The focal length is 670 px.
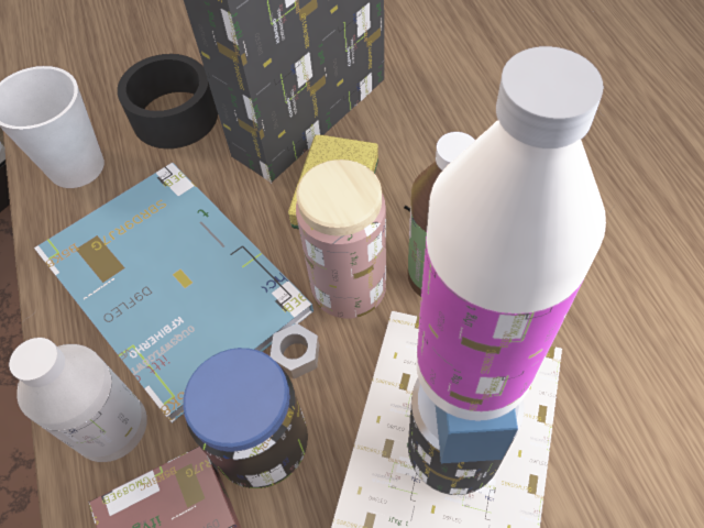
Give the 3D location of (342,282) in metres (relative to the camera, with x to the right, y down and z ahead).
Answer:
(-0.007, 0.015, 0.552)

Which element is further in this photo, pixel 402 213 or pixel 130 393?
pixel 402 213

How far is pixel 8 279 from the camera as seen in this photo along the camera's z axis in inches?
60.86

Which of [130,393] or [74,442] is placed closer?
[74,442]

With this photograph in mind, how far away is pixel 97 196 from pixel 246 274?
197 mm

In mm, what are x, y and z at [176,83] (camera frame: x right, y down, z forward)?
(-197, -204, 766)

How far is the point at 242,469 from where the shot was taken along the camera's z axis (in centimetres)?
48.4

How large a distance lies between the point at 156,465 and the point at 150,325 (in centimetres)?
12.3

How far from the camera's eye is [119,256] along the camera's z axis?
0.65 m

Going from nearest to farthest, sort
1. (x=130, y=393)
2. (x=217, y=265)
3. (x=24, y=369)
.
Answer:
1. (x=24, y=369)
2. (x=130, y=393)
3. (x=217, y=265)

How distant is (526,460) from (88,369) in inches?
13.13

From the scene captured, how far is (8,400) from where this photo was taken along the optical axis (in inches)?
54.90

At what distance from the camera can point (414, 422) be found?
1.430 ft

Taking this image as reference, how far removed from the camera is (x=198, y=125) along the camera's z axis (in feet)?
2.37

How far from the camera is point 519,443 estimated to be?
0.52m

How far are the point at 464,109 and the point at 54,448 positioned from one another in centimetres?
52.7

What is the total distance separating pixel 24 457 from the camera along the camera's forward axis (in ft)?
4.37
